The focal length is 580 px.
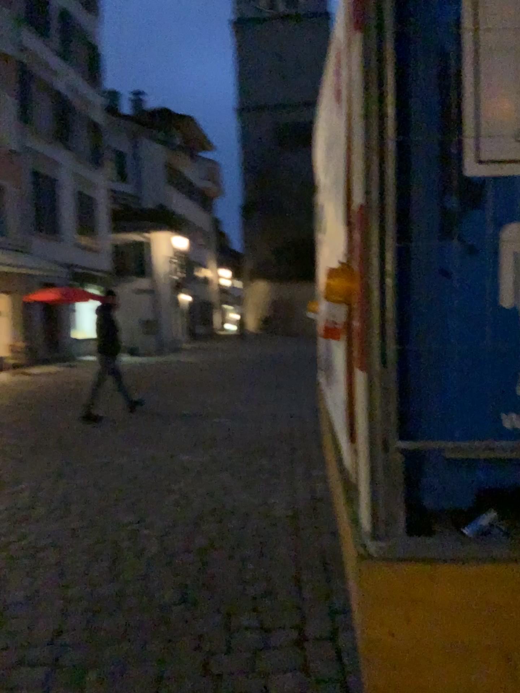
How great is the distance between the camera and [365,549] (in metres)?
1.73

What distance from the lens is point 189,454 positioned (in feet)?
16.3

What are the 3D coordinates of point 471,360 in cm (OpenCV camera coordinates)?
(65, 6, 177)

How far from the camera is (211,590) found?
259cm

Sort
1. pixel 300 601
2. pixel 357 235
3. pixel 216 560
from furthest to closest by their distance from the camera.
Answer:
pixel 216 560
pixel 300 601
pixel 357 235

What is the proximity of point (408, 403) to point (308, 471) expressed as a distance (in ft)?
8.28

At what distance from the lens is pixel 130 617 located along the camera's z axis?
2.45 metres

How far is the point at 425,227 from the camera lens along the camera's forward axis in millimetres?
1754

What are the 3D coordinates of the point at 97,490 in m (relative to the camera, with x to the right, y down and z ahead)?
(-1.17, 1.09, 4.18)

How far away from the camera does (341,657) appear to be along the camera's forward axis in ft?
6.67

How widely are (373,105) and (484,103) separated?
35 cm

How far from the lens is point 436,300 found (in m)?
1.76

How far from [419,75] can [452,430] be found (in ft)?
3.56

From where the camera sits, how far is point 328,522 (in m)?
3.19

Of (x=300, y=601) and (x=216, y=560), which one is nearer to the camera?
(x=300, y=601)

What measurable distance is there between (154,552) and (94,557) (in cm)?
32

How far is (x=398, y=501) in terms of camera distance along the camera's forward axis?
5.74ft

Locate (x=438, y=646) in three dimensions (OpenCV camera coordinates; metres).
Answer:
(0.52, 0.88, 1.66)

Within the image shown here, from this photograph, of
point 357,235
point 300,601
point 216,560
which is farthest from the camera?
point 216,560

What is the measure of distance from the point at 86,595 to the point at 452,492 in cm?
178

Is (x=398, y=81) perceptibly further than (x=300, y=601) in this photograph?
No

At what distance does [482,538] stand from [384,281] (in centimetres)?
83
